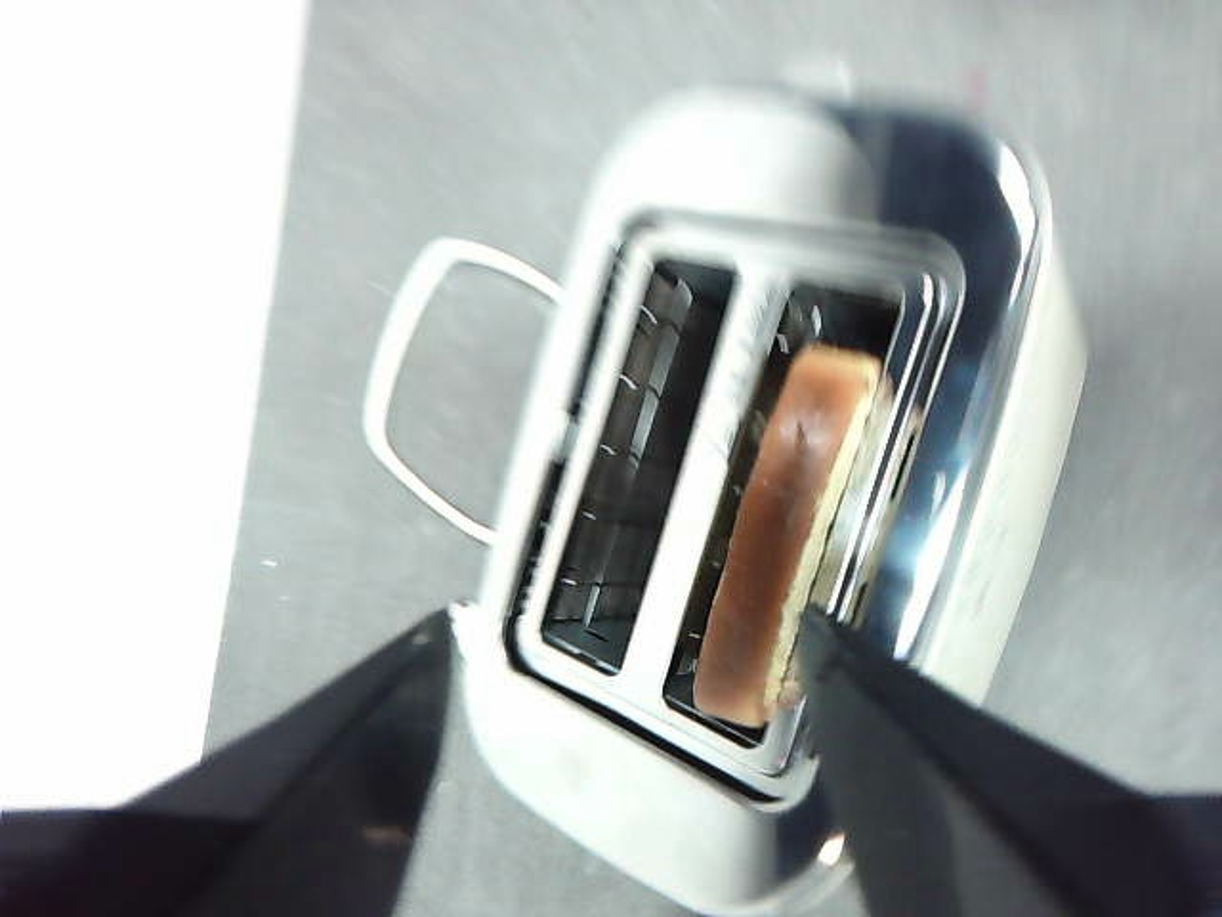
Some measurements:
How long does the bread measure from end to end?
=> about 0.109 meters
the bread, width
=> about 0.025 meters
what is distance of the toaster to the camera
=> about 0.258 meters
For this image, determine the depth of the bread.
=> about 0.233 meters
